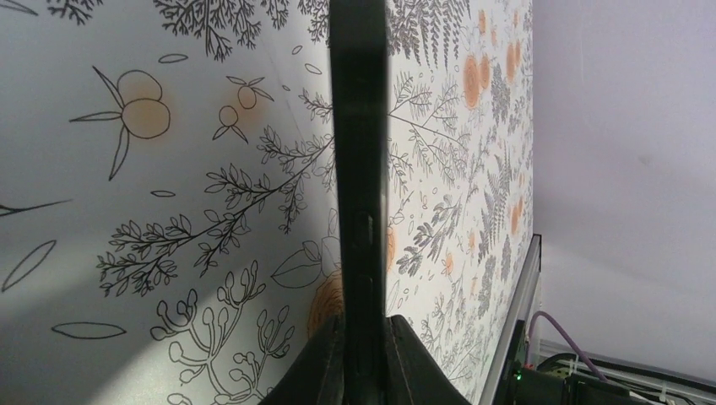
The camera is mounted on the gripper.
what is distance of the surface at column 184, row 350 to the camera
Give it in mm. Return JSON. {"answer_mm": 95}
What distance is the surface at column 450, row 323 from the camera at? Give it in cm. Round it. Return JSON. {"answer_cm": 28}
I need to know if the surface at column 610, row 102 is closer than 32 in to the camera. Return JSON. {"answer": true}
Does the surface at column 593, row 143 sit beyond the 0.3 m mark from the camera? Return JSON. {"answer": true}
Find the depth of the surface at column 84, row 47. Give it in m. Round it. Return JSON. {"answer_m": 0.07}
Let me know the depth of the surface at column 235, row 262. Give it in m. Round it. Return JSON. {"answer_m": 0.11}
